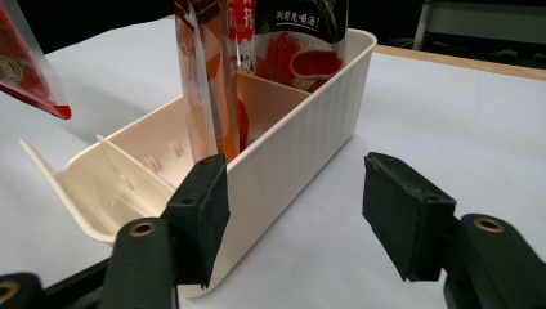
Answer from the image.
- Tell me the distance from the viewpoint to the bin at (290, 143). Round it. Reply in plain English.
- The scene depth at the bin at (290, 143) is 16 centimeters.
